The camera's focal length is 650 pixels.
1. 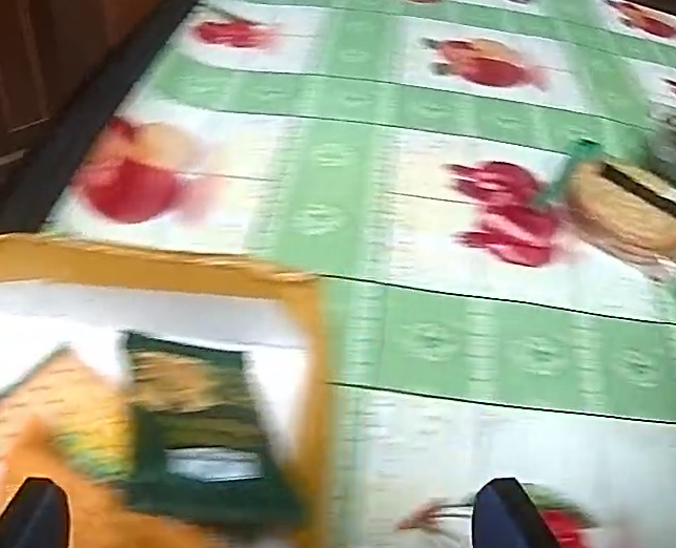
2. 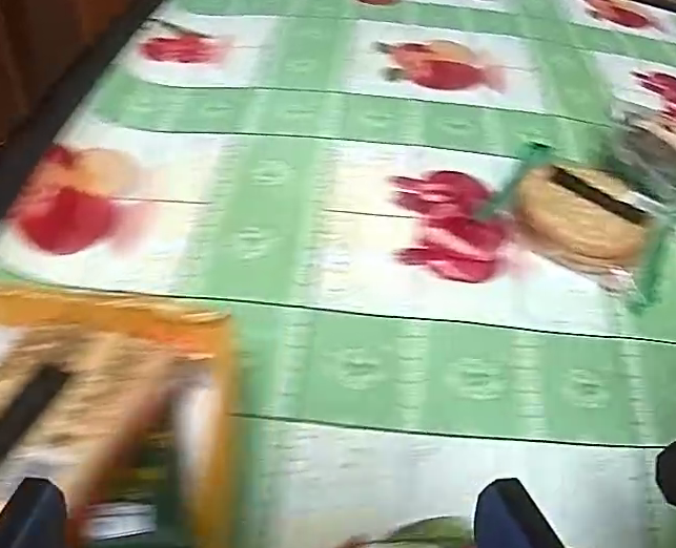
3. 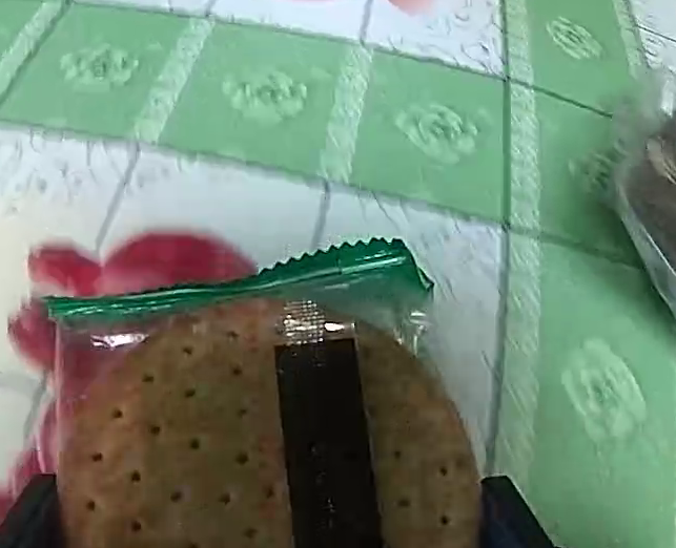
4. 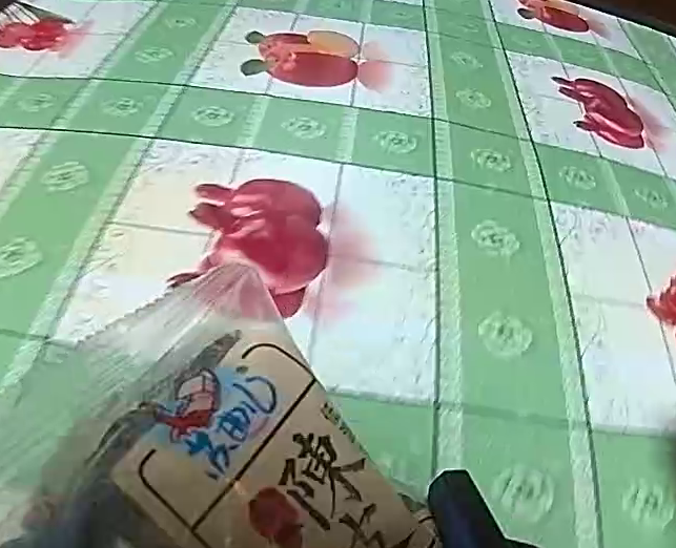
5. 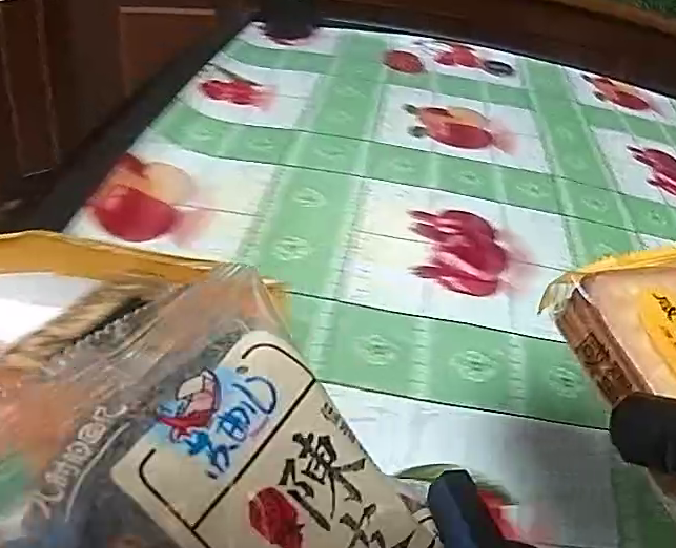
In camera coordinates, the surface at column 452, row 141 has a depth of 51.3 centimetres.
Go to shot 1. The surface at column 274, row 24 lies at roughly 49.2 centimetres from the camera.
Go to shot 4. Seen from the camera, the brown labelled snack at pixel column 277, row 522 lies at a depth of 9.3 centimetres.
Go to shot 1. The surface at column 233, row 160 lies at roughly 35.1 centimetres from the camera.
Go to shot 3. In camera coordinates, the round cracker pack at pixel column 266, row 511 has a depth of 9.9 centimetres.
